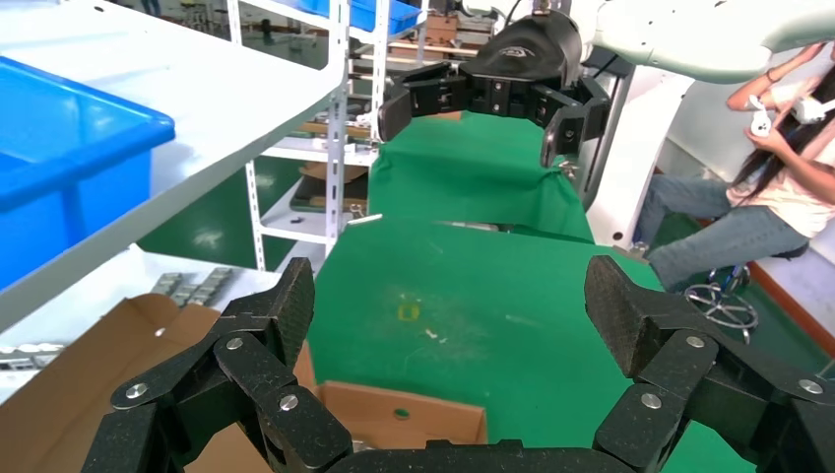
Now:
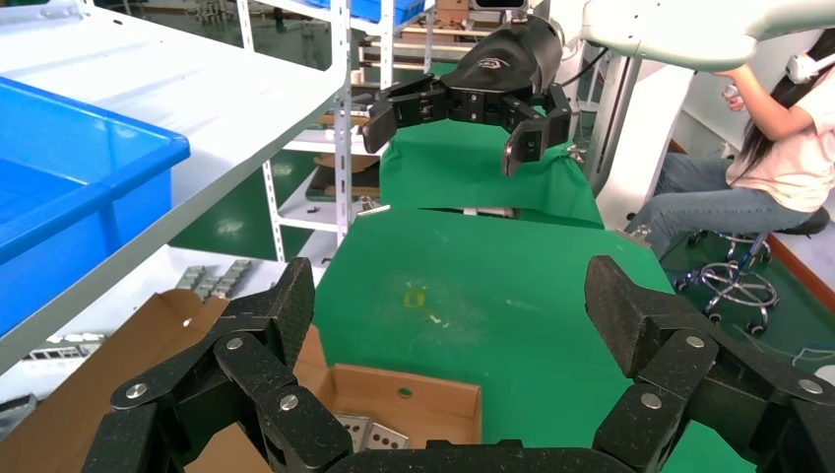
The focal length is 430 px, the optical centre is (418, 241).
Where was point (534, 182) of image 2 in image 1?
[525, 198]
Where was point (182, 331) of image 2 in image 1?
[155, 341]
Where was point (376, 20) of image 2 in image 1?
[370, 29]
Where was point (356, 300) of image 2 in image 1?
[347, 312]
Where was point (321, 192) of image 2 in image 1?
[306, 202]
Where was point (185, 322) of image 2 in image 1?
[158, 332]
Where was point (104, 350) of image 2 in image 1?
[65, 358]
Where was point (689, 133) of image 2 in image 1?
[670, 158]
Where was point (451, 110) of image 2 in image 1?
[471, 101]
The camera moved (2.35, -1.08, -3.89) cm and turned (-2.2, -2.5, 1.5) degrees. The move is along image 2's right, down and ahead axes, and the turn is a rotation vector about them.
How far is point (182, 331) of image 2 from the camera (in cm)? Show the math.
Match in image 1: (155, 341)
Lens distortion: small
Corrected for the turn = (155, 341) rotated by (2.2, 2.5, -1.5) degrees = (185, 328)
Shift in x = 185 − 182 = 3 px, too small to triangulate
Depth ≈ 49.3 cm
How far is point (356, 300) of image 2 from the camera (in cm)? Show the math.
Match in image 1: (347, 312)
Lens distortion: small
Corrected for the turn = (347, 312) rotated by (2.2, 2.5, -1.5) degrees = (368, 296)
Shift in x = 368 − 356 = 12 px
Pixels from centre = 368 − 418 = -50 px
Depth = (focal length × move right − pixels from centre × move ahead) ÷ shift = (430 × 2.35 − (-50) × (-3.89)) ÷ 12 = (1010.5 − 194.5) ÷ 12 = 816 ÷ 12 = 68.0 cm
